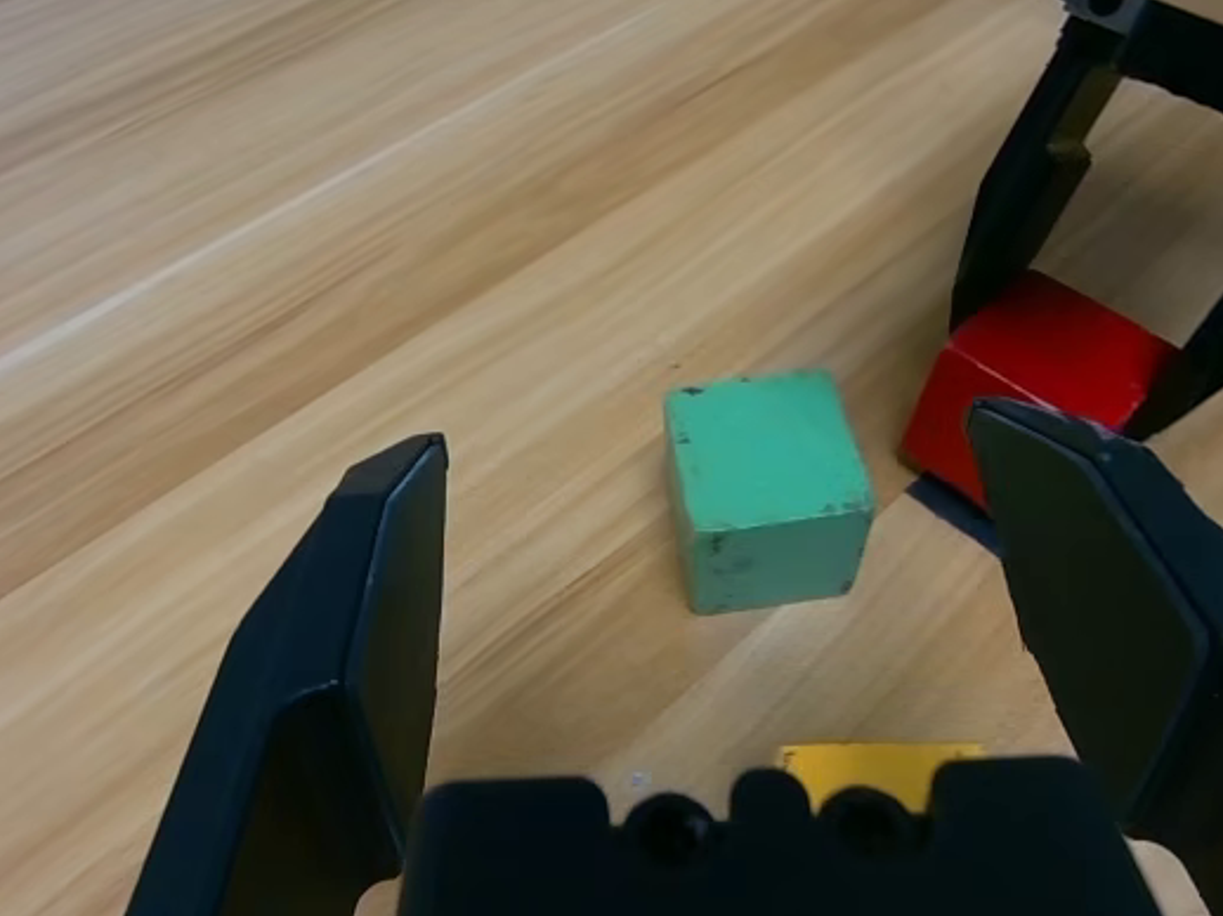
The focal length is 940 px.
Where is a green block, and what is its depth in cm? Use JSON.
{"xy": [766, 489], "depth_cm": 20.2}
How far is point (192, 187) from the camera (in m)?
0.343
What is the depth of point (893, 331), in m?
0.278
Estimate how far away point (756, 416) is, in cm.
21.4
